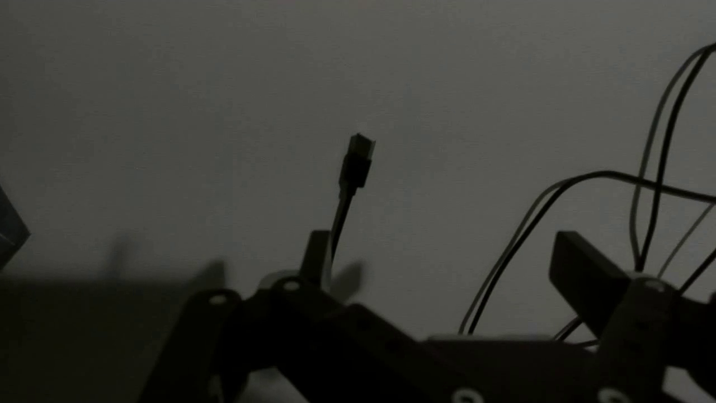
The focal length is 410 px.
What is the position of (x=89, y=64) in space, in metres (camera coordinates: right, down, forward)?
(-0.137, -0.070, 0.208)

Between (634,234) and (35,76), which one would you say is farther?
(634,234)

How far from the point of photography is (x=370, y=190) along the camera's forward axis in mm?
254

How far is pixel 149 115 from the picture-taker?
0.222 m

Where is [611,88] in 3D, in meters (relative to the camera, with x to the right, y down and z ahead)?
(0.146, -0.067, 0.239)

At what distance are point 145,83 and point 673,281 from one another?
38.1 cm

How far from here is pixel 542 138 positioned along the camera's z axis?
249 millimetres

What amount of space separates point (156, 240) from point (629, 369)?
25.3 centimetres

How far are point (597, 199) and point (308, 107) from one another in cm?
19.8

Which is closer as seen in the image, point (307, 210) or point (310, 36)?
point (310, 36)

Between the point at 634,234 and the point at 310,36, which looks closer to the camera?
the point at 310,36

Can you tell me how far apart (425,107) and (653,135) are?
0.146 meters

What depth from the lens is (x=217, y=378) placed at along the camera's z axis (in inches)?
3.30

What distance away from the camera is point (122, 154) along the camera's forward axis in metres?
0.230

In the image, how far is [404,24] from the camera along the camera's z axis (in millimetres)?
214

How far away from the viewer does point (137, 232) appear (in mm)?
252

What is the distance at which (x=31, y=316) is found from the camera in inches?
10.72

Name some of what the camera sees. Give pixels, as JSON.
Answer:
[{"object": "cable", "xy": [607, 174]}]
